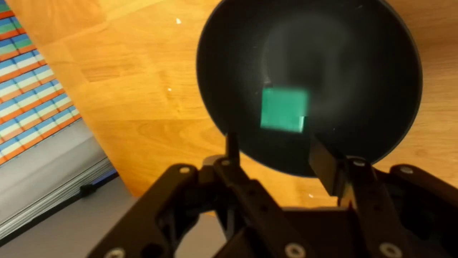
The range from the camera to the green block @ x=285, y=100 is 280 mm.
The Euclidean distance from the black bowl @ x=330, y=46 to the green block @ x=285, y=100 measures 70 mm.
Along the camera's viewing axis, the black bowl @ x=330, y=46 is 236 mm out.
